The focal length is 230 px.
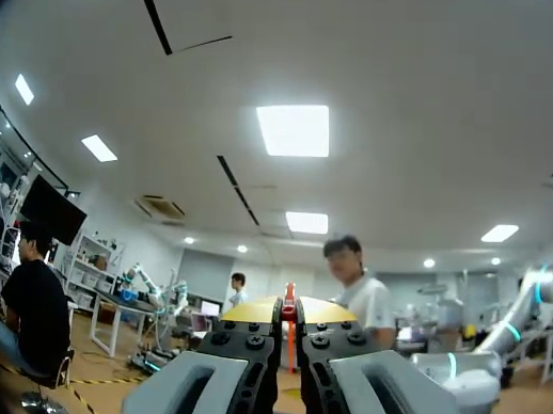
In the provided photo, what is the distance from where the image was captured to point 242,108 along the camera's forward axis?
1783 mm

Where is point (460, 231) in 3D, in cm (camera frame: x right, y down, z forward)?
(304.5, 43.2, 283.5)

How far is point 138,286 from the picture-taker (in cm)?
442.5

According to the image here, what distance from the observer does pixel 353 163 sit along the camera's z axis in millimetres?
2130

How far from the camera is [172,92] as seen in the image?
169.3 cm

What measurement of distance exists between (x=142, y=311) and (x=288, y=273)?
11.586 ft

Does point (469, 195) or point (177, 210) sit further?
point (177, 210)

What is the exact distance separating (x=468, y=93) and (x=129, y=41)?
273.4cm

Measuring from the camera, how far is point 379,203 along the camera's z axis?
2.64 metres

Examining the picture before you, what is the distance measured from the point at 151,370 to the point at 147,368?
58mm

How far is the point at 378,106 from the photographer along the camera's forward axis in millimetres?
1489

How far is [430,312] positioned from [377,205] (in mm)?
1508

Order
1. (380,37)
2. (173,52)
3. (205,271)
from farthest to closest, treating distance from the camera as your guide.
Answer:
1. (205,271)
2. (173,52)
3. (380,37)

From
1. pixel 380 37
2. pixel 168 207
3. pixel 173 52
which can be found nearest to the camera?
pixel 380 37

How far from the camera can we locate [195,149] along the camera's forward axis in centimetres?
237.3

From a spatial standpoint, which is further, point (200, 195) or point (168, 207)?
point (168, 207)

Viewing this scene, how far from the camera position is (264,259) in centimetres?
526.9

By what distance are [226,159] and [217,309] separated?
408.9cm

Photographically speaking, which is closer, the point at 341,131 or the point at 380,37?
the point at 380,37

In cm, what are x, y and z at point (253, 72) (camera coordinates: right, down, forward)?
(-18.4, -99.2, 145.1)

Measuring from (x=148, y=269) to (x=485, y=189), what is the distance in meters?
6.66

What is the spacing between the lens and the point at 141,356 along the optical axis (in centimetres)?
197.5

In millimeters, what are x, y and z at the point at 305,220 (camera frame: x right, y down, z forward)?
(436, 201, 3356)
